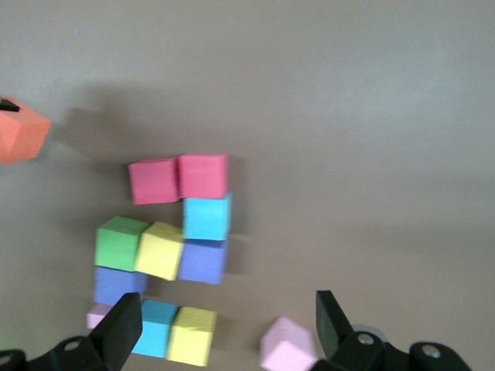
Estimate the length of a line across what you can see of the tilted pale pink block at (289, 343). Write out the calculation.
True size: about 9.4 cm
Edge pixels: (260, 343), (314, 343)
Size in the image = 314 - 260 = 54 px
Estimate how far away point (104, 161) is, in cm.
48.4
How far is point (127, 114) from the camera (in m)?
0.468
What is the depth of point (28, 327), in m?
0.555
